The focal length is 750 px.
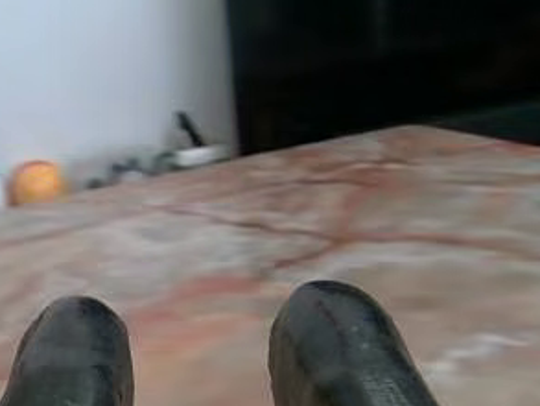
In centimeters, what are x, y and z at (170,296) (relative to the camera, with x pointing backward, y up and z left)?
(-52.3, -6.6, 7.0)

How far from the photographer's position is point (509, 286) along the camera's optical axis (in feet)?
1.61

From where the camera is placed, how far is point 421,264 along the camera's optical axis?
0.54 metres

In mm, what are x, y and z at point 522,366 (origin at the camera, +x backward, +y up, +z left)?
(-396, -84, -126)

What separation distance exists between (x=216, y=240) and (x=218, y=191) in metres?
0.18

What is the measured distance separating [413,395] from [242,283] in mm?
462

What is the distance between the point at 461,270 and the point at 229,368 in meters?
0.19

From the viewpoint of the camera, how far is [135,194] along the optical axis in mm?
841

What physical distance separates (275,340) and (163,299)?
426 millimetres

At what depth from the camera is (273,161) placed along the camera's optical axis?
2.975ft

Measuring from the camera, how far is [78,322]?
0.09 m

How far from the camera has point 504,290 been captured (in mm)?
488

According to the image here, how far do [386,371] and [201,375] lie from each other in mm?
344

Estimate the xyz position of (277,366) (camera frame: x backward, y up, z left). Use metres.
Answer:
(-0.099, -0.022, -0.001)

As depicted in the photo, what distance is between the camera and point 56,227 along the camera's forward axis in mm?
749

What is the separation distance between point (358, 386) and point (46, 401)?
31mm

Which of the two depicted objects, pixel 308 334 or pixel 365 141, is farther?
pixel 365 141

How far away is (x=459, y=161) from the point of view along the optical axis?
84.8 cm

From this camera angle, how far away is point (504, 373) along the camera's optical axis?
390 millimetres

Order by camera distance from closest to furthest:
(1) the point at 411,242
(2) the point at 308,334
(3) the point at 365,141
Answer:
(2) the point at 308,334, (1) the point at 411,242, (3) the point at 365,141

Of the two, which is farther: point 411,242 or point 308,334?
point 411,242

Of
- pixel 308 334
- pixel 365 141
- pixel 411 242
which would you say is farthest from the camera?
pixel 365 141
